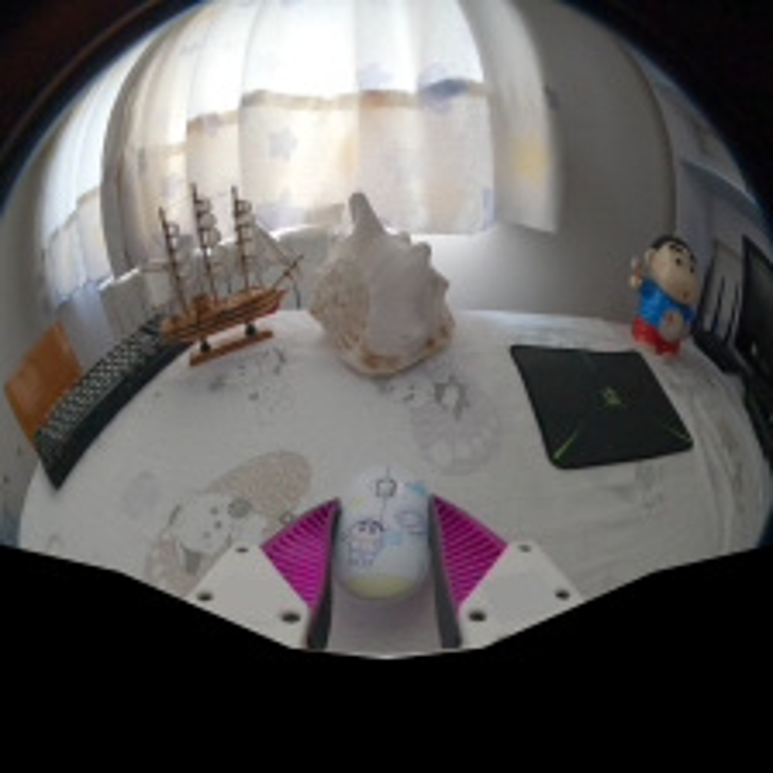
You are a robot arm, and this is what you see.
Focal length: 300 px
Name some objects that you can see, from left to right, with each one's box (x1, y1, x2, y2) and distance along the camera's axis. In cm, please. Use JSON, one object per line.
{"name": "wooden model sailing ship", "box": [141, 186, 304, 366], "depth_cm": 33.4}
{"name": "white conch shell", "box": [311, 193, 456, 376], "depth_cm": 30.7}
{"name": "black mouse pad", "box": [511, 345, 694, 469], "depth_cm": 27.9}

